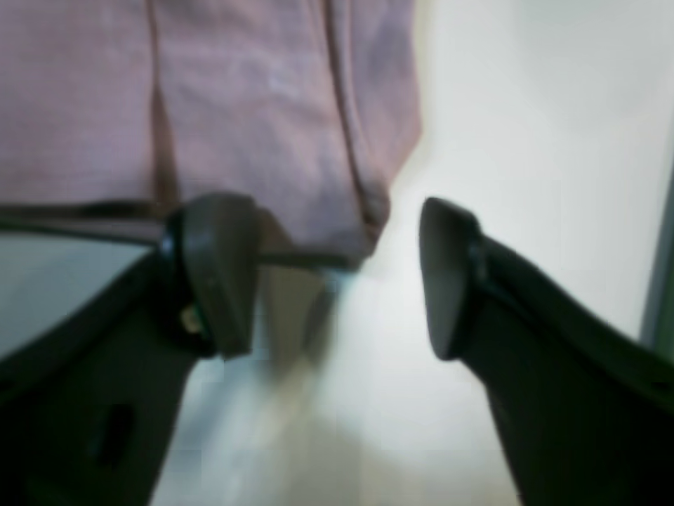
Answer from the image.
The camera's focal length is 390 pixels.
Input: If you measured straight from the t-shirt at column 97, row 105 to the surface at column 664, row 291 with a ruler, what would you get?
(A) 22.4 centimetres
(B) 96.0 centimetres
(C) 46.4 centimetres
Output: A
Input: Please determine whether the t-shirt at column 97, row 105 is closer to the camera than the surface at column 455, row 97.
(A) Yes
(B) No
Output: A
Input: Camera distance of the surface at column 545, row 101?
(A) 3.2 centimetres
(B) 6.8 centimetres
(C) 14.3 centimetres
Output: C
Input: what is distance of the surface at column 585, row 323 to the camera
(A) 12.5 centimetres
(B) 6.3 centimetres
Output: B
Input: What depth would a depth sensor at the camera report for the surface at column 343, row 176?
(A) 27.0 centimetres
(B) 12.5 centimetres
Output: B
Input: Please give distance of the surface at column 343, row 176 from the surface at column 482, row 334.
(A) 3.2 centimetres
(B) 6.7 centimetres
Output: B
Input: How much farther off is the surface at column 517, row 159 than the surface at column 482, row 334?
(A) 4.3 centimetres
(B) 6.2 centimetres
(C) 8.8 centimetres
Output: B
Input: Tell me the distance from the viewpoint to the surface at column 664, row 291.
(A) 11.1 centimetres
(B) 16.5 centimetres
(C) 5.1 centimetres
(D) 7.5 centimetres
Output: B
